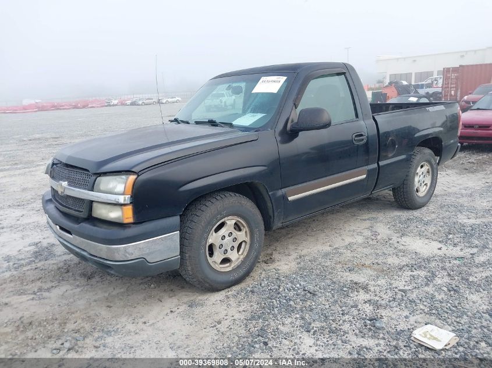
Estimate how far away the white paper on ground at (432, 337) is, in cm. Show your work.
Edge pixels: (413, 330), (453, 345)
Real span ≈ 28.4 cm
Span in pixels = √((453 − 413)² + (345 − 330)²) = 43 px
Focal length ≈ 400 px
Distance = focal length × real span ÷ span in pixels = 400 × 28.4 ÷ 43 = 264.2 cm
